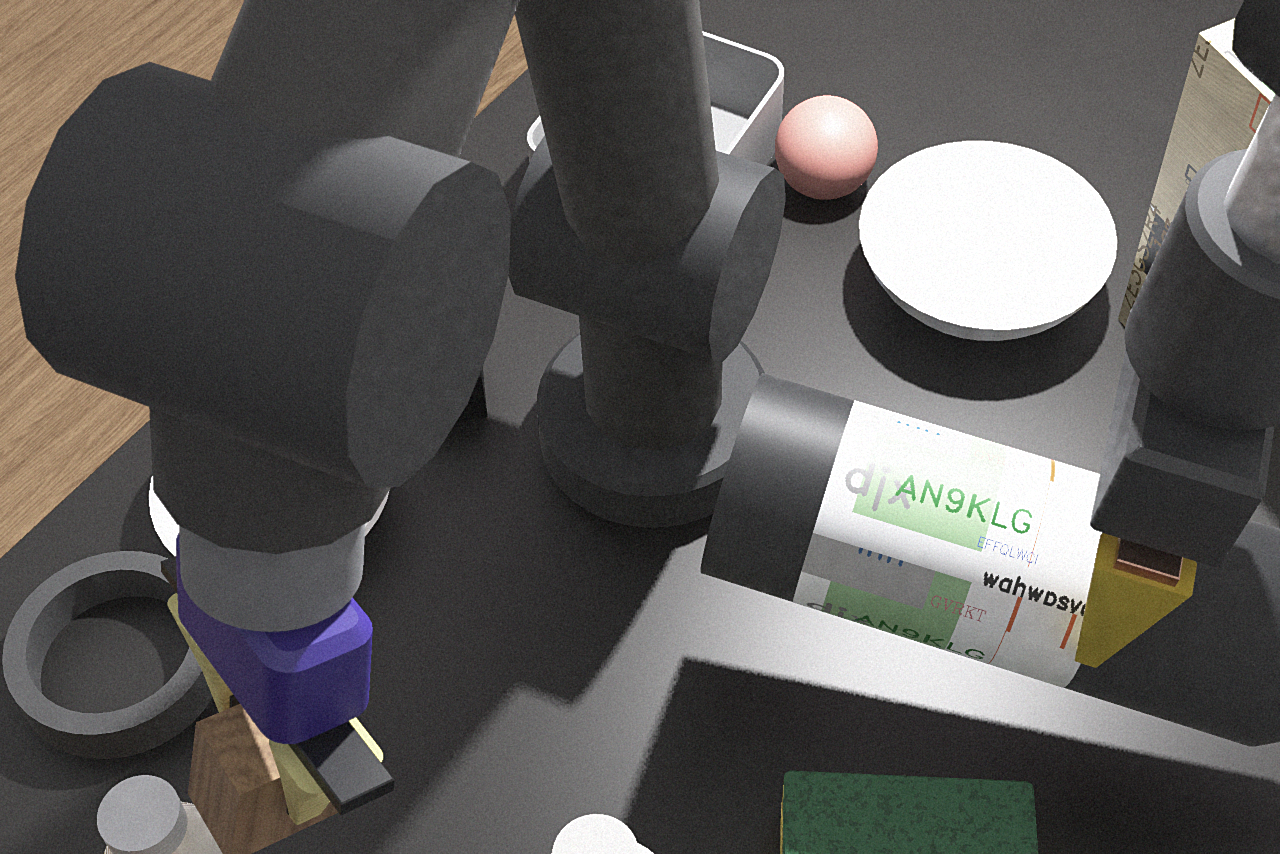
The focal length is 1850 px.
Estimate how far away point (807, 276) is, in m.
1.003
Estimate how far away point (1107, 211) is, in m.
0.969
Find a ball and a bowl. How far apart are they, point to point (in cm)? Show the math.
Ball: pixel (826, 147), depth ≈ 99.4 cm
Bowl: pixel (987, 239), depth ≈ 101.0 cm
Offset across the image ≈ 10.2 cm
Depth offset = 101.0 − 99.4 = 1.6 cm
Distance = √(offset across the image² + depth offset²) = √(10.2² + 1.6²) = 10.3 cm
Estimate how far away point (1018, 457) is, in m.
0.745
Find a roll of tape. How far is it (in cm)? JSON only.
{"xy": [53, 616], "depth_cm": 87.1}
